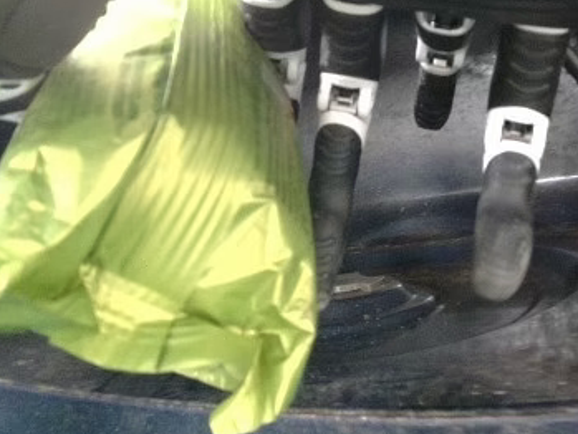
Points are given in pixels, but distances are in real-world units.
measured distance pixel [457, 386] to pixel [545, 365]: 2.3 cm
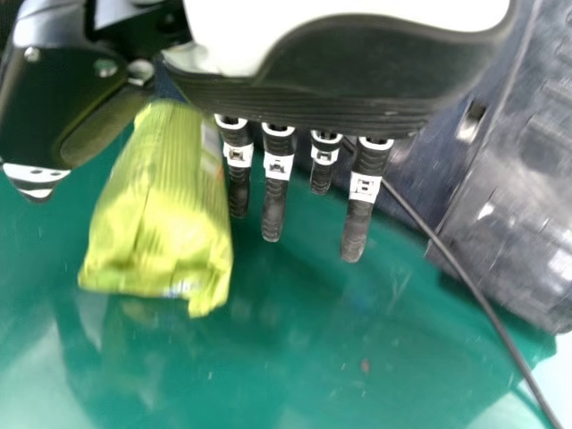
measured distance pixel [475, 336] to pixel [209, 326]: 13.7 cm
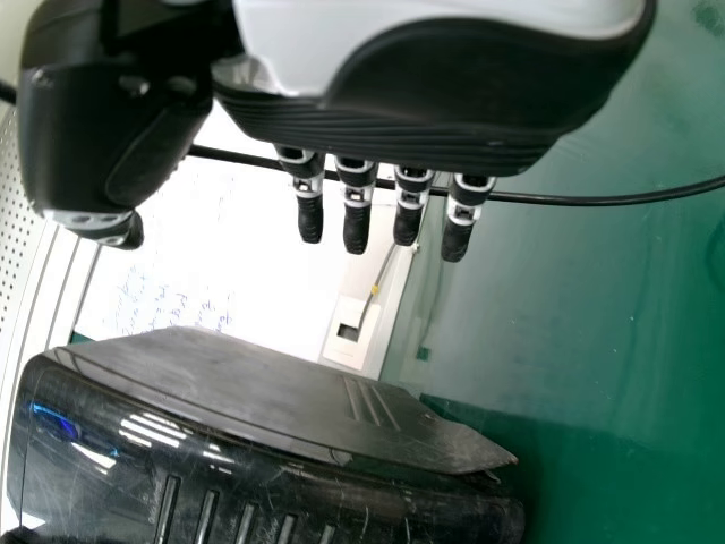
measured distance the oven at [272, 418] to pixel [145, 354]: 9.4 cm
